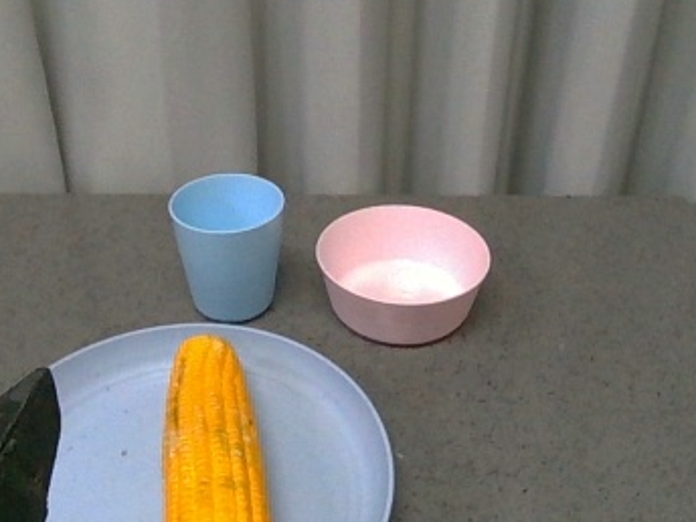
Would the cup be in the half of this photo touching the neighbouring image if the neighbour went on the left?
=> Yes
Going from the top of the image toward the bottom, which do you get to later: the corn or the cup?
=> The corn
